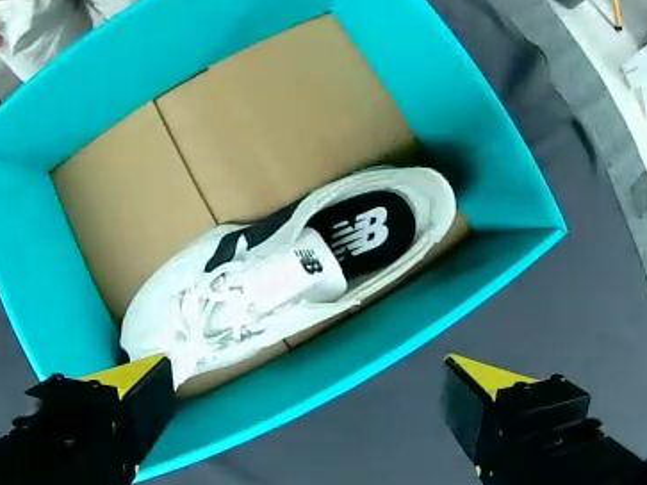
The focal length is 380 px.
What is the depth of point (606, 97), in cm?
37.8
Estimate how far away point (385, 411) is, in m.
0.340
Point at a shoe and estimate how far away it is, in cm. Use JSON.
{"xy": [248, 286], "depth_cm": 25.4}
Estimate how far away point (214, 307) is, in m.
0.254
